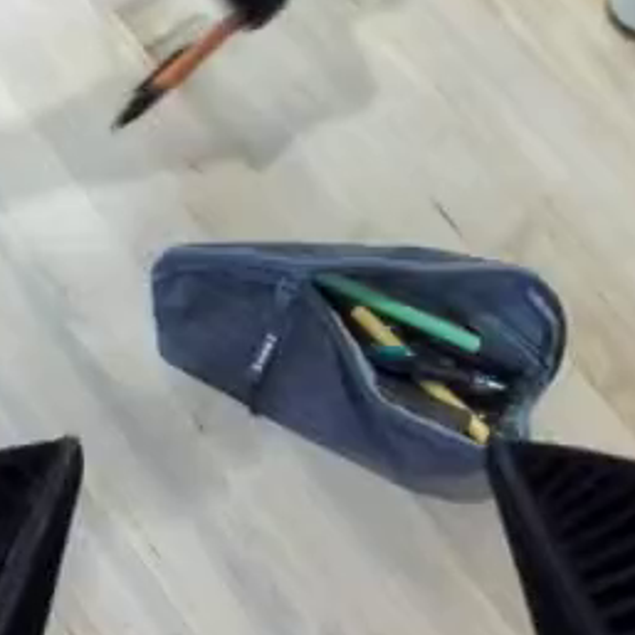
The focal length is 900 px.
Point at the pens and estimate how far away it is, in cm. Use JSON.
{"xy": [416, 359], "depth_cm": 50.3}
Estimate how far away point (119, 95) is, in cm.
59.0
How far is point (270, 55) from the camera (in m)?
0.611
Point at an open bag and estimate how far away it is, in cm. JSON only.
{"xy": [312, 371], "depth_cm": 49.1}
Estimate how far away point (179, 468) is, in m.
0.522
